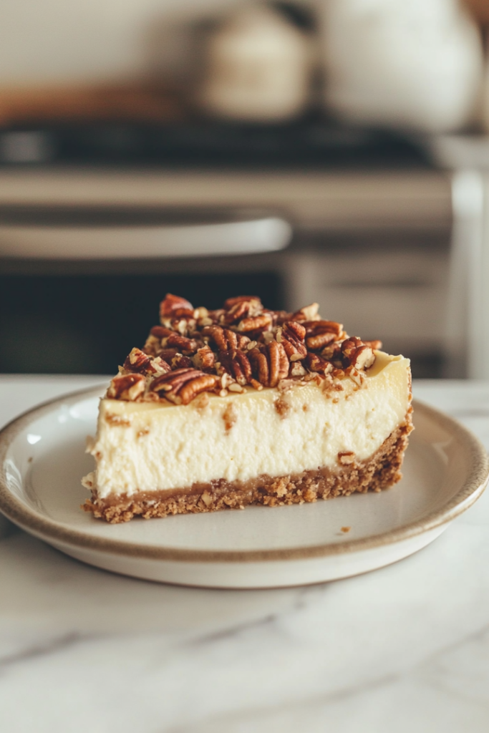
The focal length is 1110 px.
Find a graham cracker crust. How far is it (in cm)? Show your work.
Position in the image: (264, 487)
Edge pixels: (85, 510), (402, 460)
Apparent span = sqrt((402 - 85)**2 + (510 - 460)**2) = 321 px
True span ~ 11.1 cm
Distance from the camera = focal length * true span / apparent span = 1110 * 11.1 / 321 = 38.4 cm
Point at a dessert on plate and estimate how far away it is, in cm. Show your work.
Position in the image: (245, 415)
Edge pixels: (92, 441), (410, 391)
Apparent span = sqrt((410 - 92)**2 + (441 - 391)**2) = 322 px
True span ~ 11.2 cm
Distance from the camera = focal length * true span / apparent span = 1110 * 11.2 / 322 = 38.6 cm
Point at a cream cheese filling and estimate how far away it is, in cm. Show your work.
Position in the image: (248, 433)
Edge pixels: (96, 459), (408, 402)
Apparent span = sqrt((408 - 96)**2 + (459 - 402)**2) = 317 px
True span ~ 10.9 cm
Distance from the camera = focal length * true span / apparent span = 1110 * 10.9 / 317 = 38.2 cm
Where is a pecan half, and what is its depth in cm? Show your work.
Position in the image: (179, 383)
Edge pixels: (149, 389), (216, 376)
Apparent span = sqrt((216 - 149)**2 + (389 - 376)**2) = 68 px
True span ~ 2.3 cm
Distance from the camera = focal length * true span / apparent span = 1110 * 2.3 / 68 = 37.5 cm
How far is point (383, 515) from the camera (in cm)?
37.1
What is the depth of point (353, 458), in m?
0.391
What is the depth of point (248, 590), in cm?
32.8
